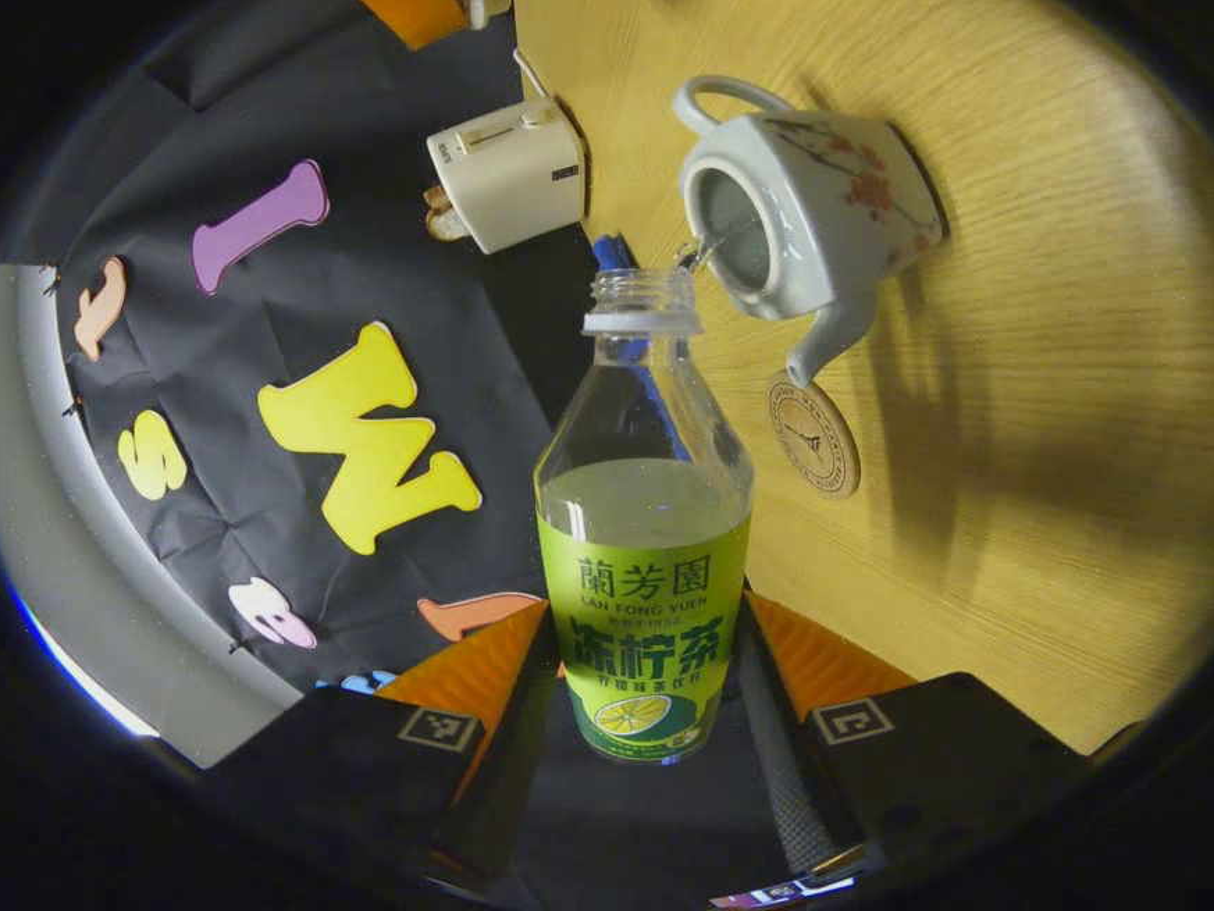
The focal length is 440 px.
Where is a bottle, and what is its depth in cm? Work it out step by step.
Pixel: (643, 474)
Endpoints: (537, 504), (748, 523)
Span in pixels = √((748 − 537)² + (523 − 504)²) = 212 px
Actual span ≈ 5.3 cm
Distance = focal length × actual span ÷ span in pixels = 440 × 5.3 ÷ 212 = 11.0 cm
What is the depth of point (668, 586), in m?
0.10
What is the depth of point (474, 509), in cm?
65.2
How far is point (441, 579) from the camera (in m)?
0.67
